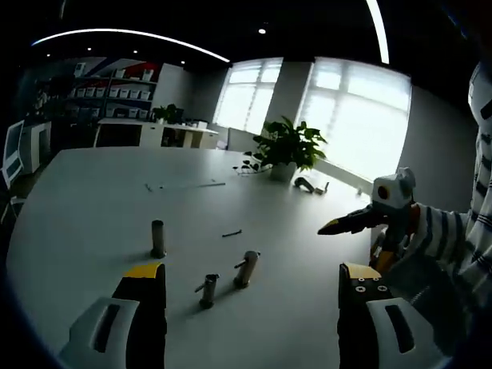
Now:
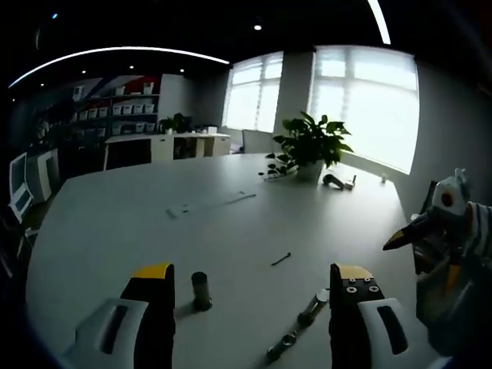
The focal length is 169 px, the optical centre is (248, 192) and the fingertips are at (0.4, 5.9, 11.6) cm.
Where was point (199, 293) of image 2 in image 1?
[156, 240]
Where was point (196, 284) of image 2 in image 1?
[154, 229]
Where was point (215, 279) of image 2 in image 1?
[173, 239]
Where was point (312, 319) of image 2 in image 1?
[245, 282]
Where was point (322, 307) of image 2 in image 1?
[252, 268]
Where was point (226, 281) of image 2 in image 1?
[183, 243]
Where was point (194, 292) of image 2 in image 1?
[152, 241]
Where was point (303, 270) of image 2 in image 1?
[247, 243]
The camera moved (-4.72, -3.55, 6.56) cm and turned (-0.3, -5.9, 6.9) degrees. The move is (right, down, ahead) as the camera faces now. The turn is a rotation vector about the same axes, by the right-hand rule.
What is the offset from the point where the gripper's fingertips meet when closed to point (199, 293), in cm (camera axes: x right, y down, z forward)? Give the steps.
In image 1: (156, 240)
Lens distortion: too large to triangulate
Depth by eye ≈ 17.1 cm
Right of the camera ≈ -5.9 cm
Down from the camera ≈ 12.1 cm
Offset = (right, down, depth) − fingertips = (-5.9, 12.1, 17.1) − (0.4, 5.9, 11.6) = (-6.3, 6.2, 5.5) cm
Between the fingers? no
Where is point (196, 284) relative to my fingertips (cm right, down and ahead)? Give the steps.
In image 1: (154, 229)
Lens distortion: too large to triangulate
Depth by eye ≈ 16.5 cm
Right of the camera ≈ -5.9 cm
Down from the camera ≈ 10.5 cm
Offset = (right, down, depth) − fingertips = (-5.9, 10.5, 16.5) − (0.4, 5.9, 11.6) = (-6.3, 4.6, 4.9) cm
Between the fingers? no
